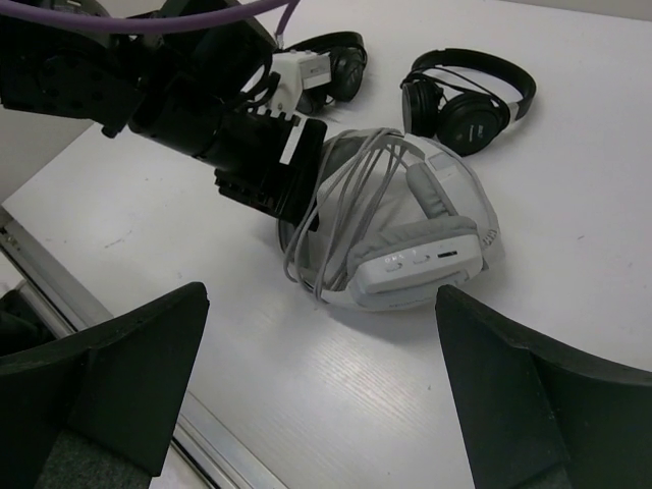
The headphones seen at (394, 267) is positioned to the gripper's right.
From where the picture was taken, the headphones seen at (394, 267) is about 0.306 m away.
